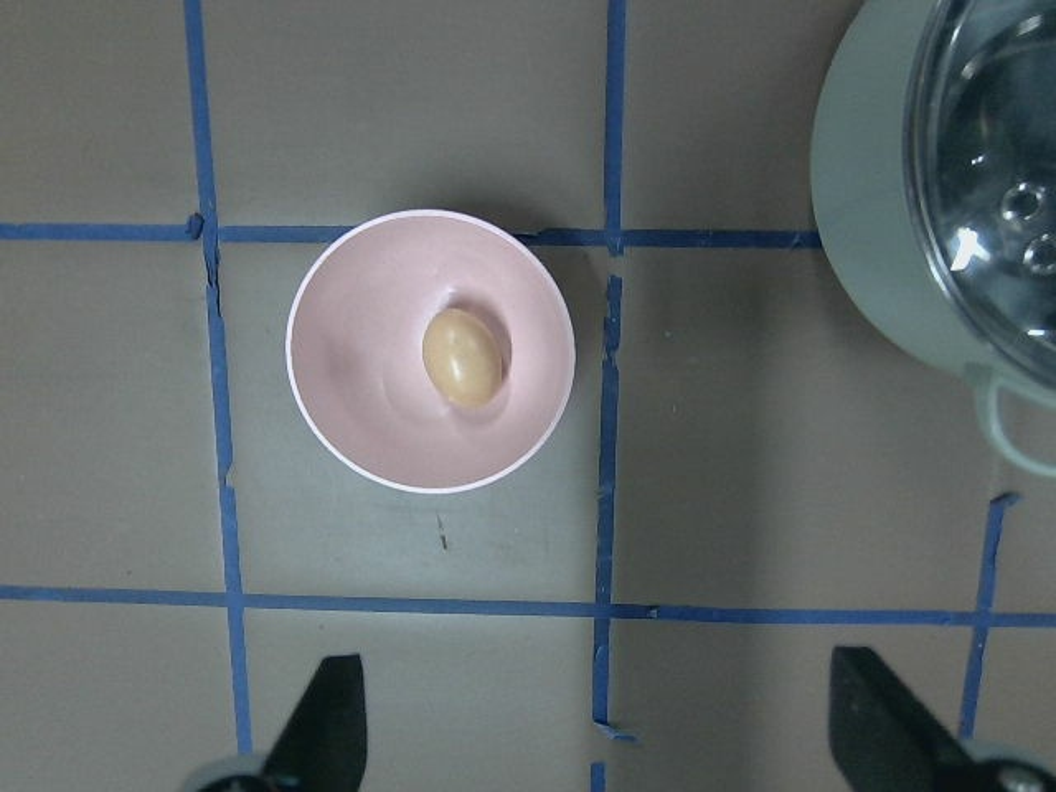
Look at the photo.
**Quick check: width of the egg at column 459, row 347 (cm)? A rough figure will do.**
4

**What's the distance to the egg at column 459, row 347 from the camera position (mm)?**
423

